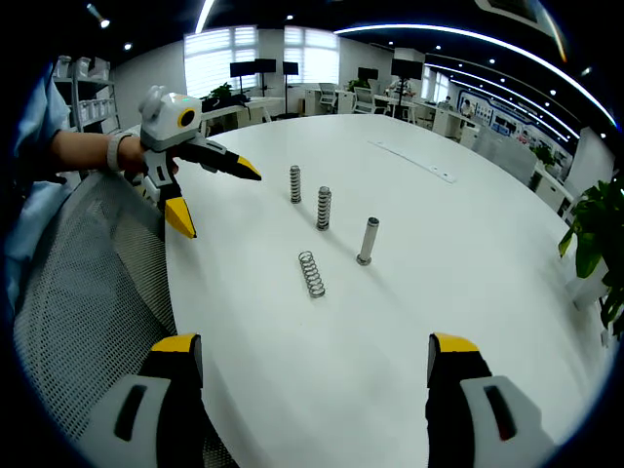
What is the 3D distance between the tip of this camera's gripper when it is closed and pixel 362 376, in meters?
0.067

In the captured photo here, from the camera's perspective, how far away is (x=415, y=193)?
361 millimetres

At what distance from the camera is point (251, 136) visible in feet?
2.081

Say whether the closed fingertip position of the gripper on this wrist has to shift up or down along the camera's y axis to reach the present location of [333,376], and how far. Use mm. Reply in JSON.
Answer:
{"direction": "down", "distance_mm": 52}

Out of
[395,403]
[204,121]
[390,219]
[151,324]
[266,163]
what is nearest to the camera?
[395,403]

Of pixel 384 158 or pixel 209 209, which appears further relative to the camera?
pixel 384 158

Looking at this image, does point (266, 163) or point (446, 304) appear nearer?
point (446, 304)

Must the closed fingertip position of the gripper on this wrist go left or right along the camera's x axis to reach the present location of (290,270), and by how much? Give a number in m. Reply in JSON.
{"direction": "left", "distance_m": 0.033}

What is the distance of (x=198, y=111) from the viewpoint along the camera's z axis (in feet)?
0.636

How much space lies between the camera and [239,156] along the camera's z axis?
0.282 meters

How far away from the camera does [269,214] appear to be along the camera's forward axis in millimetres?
302

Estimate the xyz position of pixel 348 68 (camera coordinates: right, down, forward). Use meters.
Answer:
(0.861, -4.568, 3.973)

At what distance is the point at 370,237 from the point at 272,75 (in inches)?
198.56

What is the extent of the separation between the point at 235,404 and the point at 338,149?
1.845 ft

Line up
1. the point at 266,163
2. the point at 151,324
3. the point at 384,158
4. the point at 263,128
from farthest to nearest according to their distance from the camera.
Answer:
the point at 263,128 → the point at 384,158 → the point at 266,163 → the point at 151,324

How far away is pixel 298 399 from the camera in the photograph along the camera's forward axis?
13.1cm

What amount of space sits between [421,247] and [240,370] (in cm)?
26.1

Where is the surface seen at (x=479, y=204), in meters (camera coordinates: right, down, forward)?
(0.371, -0.085, 0.355)

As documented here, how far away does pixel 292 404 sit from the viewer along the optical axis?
128 millimetres

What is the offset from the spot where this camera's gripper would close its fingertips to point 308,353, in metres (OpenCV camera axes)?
(-0.010, 0.036, 0.036)

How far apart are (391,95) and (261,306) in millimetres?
4458

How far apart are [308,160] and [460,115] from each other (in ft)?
17.592

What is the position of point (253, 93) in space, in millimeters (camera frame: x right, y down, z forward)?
(-1367, -3282, 3540)

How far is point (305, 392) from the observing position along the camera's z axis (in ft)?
0.445

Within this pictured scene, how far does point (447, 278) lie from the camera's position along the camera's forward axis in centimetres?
21.8

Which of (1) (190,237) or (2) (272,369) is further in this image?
(1) (190,237)

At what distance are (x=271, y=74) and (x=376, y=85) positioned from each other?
2.756 metres
